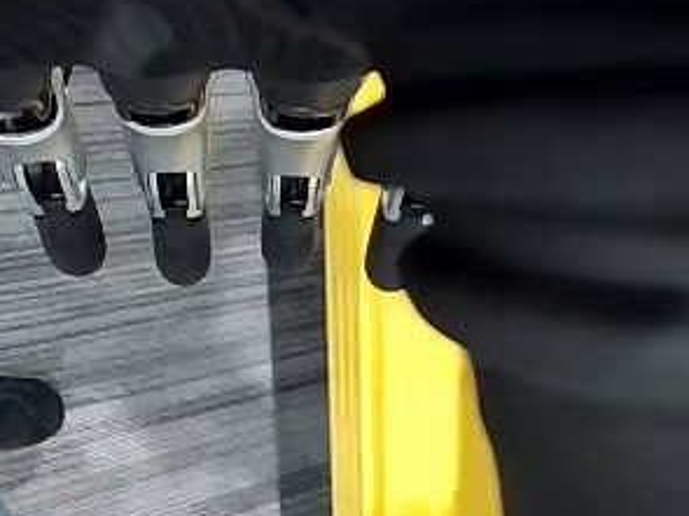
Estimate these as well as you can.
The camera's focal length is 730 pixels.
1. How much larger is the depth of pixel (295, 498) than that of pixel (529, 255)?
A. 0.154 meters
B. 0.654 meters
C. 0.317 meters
B
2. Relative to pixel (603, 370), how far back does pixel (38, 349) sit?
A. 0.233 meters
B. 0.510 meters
B
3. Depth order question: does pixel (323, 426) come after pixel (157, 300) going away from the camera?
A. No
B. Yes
B
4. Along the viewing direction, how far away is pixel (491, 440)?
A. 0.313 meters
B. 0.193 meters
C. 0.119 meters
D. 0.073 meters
D
